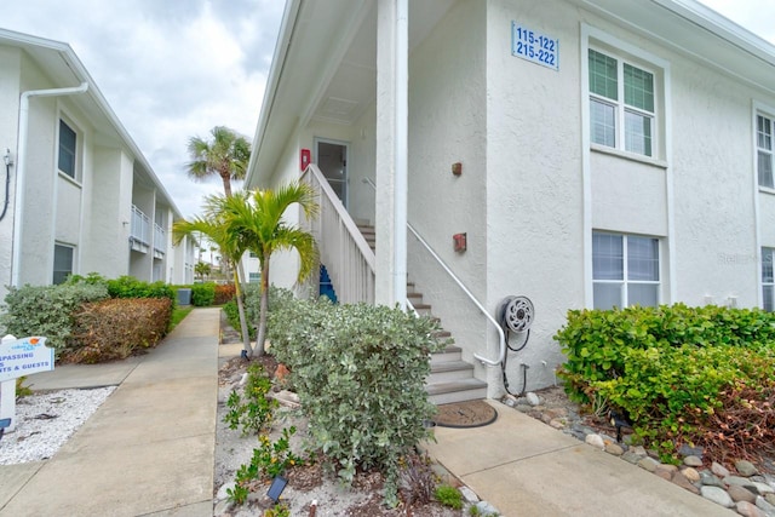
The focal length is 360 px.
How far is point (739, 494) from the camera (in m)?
2.48
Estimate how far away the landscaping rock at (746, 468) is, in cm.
274.6
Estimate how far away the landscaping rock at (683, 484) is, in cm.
263.7
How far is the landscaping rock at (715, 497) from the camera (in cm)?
246.1
